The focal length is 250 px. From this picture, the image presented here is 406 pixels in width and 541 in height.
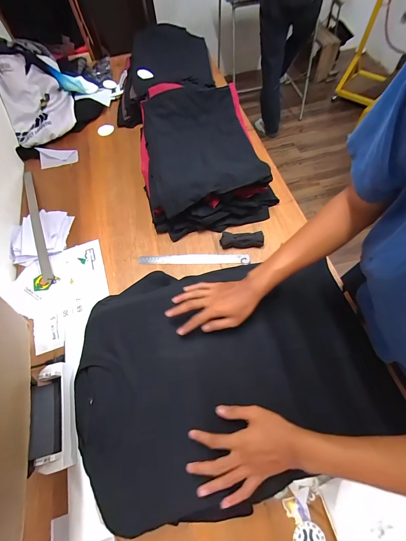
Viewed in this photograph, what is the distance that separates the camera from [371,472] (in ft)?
1.11

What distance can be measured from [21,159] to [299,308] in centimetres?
111.9

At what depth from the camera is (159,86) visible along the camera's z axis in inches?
35.52

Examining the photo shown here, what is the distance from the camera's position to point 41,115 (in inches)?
37.62

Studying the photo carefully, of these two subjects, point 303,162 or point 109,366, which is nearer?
point 109,366

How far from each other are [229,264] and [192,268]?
109 millimetres

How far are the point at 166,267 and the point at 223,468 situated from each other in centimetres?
48.9

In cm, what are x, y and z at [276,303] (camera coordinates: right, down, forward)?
(20.6, 9.1, 70.7)

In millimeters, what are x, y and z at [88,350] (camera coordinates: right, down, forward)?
(-241, 169, 532)

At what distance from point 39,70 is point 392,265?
1.26m

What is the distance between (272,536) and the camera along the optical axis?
47.9cm

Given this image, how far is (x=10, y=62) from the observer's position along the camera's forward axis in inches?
34.80

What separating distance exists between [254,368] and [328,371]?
0.19 m

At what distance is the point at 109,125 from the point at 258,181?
2.273 feet

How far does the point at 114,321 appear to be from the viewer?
56.8 centimetres

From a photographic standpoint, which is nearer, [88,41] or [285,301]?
[285,301]

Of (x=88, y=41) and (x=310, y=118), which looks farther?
(x=310, y=118)

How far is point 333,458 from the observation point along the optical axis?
36.2 centimetres

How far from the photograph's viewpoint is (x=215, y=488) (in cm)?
40.4

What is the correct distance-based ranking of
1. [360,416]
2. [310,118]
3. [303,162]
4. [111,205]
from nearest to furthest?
[360,416]
[111,205]
[303,162]
[310,118]

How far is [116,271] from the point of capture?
73.7 cm

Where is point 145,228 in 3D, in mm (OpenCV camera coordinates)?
(-185, -134, 806)

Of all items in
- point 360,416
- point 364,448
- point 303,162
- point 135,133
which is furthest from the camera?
point 303,162
